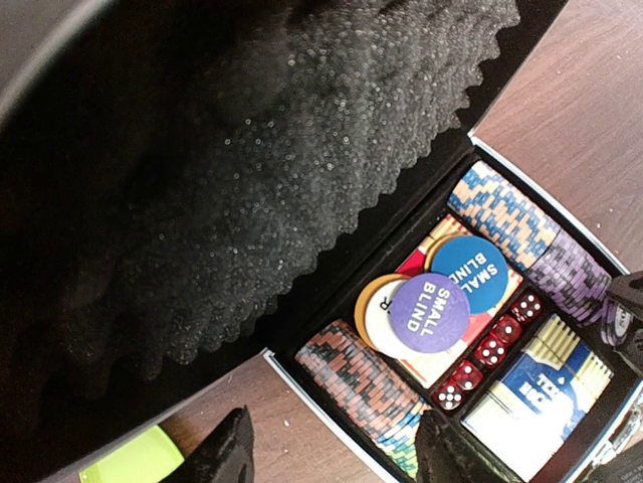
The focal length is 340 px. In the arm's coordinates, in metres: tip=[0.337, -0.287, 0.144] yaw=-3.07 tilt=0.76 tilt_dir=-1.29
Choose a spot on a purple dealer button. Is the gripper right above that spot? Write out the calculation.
Purple dealer button: at (429, 307)
Where the gripper would land: (365, 396)
Gap right in the image ≈ 0.038 m
Gap up in the image ≈ 0.049 m
Image right, in the arm's axes = (cos(yaw), sin(yaw)) = (cos(-3.07), sin(-3.07)) = (-0.997, -0.072)
Image up, in the arm's axes = (-sin(yaw), cos(yaw)) = (0.072, -0.997)
Move = gap right × image right + gap up × image up = 0.038 × (-0.997, -0.072) + 0.049 × (0.072, -0.997) = (-0.034, -0.052) m
New position = tip + move = (0.337, -0.287) + (-0.034, -0.052) = (0.303, -0.339) m
Distance to move = √((-0.034)² + (-0.052)²) = 0.062 m
Lined up (within 0.02 m)? 0.062 ≥ 0.02, so no
